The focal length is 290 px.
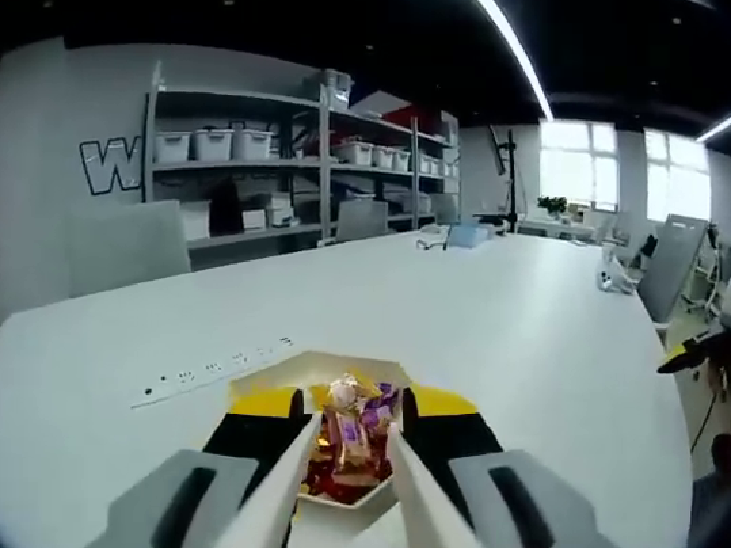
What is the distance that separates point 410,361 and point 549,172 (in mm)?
5602

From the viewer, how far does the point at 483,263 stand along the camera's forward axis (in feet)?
2.969

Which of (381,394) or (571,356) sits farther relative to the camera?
(571,356)

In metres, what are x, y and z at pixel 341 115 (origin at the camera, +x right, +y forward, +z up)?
(-0.222, 2.468, 1.524)

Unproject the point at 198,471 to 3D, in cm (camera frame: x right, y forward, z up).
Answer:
(-4.1, 5.1, -5.1)

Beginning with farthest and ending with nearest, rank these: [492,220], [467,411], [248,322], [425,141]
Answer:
[425,141], [492,220], [248,322], [467,411]

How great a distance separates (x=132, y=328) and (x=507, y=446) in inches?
24.54

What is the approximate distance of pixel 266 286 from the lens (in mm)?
691

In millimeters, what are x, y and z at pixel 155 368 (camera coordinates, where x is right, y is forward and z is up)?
(-298, 314, -140)

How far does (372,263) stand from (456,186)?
4.306 m

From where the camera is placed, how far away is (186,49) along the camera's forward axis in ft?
5.249

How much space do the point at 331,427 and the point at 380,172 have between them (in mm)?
3180

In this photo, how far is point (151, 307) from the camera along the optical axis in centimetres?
52.2

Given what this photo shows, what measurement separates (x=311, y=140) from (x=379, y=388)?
2850mm

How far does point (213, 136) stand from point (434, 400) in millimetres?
2112

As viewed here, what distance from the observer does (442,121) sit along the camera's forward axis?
13.859ft

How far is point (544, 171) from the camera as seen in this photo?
440.0 centimetres

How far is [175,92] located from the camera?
1.280 meters

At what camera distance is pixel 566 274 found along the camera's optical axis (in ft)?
2.494

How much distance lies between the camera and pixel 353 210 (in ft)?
8.264

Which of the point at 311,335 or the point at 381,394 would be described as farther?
the point at 311,335

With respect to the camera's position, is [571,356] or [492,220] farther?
[492,220]

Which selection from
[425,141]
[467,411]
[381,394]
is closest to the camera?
[467,411]
